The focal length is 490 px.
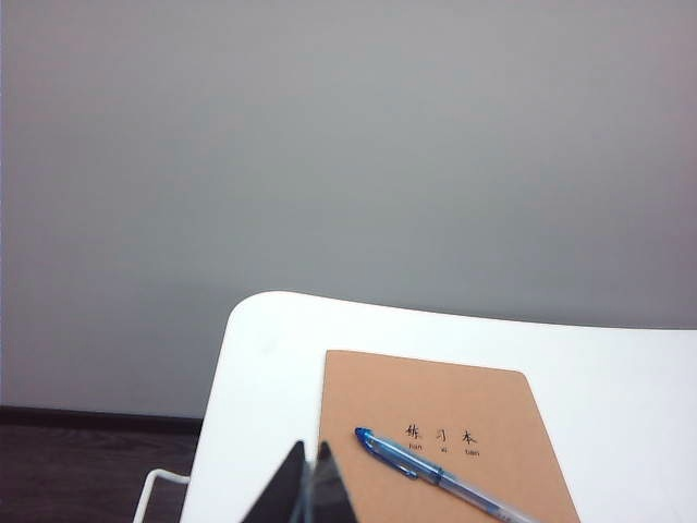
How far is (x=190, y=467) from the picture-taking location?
1077 millimetres

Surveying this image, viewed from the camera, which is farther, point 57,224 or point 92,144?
point 57,224

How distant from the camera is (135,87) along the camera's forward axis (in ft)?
2.246

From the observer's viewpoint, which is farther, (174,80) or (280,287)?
(280,287)

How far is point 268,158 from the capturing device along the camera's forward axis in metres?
0.752

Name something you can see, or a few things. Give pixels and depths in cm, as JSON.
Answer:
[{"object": "notebook", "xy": [479, 413], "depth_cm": 39.8}, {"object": "pen", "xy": [436, 476], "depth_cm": 33.6}]

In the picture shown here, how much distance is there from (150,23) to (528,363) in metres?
0.609

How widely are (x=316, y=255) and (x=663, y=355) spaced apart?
1.761ft

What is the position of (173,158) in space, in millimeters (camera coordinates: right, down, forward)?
(-277, -157, 748)

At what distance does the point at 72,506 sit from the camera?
0.980 metres

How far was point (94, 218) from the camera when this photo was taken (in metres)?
0.806

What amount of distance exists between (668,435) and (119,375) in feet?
3.218

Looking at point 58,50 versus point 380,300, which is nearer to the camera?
point 58,50

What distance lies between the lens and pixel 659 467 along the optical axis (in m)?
0.379

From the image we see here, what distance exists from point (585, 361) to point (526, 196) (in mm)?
392

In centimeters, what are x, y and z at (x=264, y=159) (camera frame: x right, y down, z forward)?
(-14.2, -15.7, 75.2)

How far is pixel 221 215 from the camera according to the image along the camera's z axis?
2.653 feet

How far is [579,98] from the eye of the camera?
712 mm
